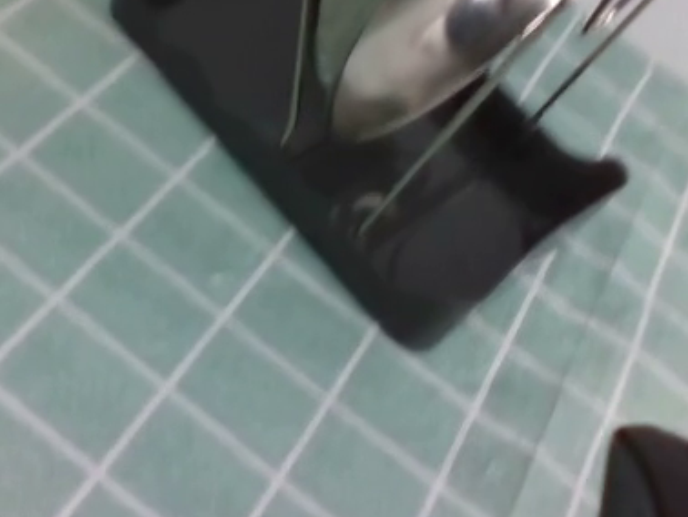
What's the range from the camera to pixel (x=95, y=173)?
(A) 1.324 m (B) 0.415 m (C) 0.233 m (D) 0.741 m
(B) 0.415 m
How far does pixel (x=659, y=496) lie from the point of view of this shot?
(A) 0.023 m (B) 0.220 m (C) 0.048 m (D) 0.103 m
(D) 0.103 m
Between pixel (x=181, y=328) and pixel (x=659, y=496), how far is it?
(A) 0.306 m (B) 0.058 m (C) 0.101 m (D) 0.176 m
(A) 0.306 m
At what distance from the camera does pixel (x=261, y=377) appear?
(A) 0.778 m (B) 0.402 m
(B) 0.402 m
